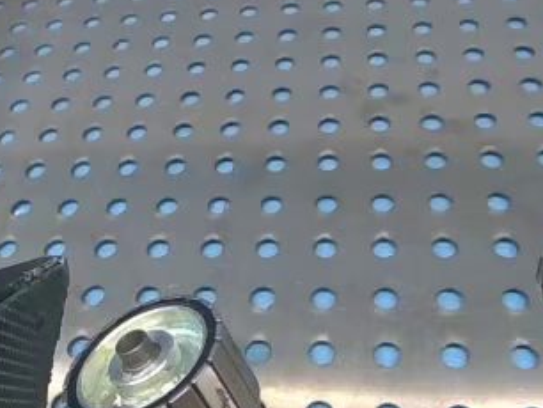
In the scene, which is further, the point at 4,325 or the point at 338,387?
the point at 338,387

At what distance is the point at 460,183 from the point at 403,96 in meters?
0.044

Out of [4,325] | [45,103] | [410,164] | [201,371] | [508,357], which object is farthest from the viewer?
[45,103]

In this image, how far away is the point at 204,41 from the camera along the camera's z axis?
286 mm

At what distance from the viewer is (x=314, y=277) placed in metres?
0.207

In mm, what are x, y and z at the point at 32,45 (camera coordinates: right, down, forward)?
(-103, -69, 297)

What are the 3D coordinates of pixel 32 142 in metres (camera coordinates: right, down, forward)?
(-0.090, -0.023, 0.258)

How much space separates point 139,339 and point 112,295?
0.152 ft

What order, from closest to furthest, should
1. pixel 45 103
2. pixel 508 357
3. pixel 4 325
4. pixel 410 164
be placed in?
pixel 4 325, pixel 508 357, pixel 410 164, pixel 45 103

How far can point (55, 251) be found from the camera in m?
0.225

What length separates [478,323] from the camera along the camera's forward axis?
0.635ft

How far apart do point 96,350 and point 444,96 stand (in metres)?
0.149

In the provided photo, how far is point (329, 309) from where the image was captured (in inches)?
7.86

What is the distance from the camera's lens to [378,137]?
0.786 feet

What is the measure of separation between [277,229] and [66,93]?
4.42 inches

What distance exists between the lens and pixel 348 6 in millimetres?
288

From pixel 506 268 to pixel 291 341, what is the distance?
0.212ft

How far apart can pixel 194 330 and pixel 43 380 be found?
7.7cm

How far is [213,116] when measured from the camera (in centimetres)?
25.5

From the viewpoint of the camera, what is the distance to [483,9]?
0.912ft

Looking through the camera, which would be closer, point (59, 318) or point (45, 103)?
point (59, 318)

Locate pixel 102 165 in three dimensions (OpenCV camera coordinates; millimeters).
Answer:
(-60, -14, 246)

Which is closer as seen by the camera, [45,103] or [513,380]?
[513,380]
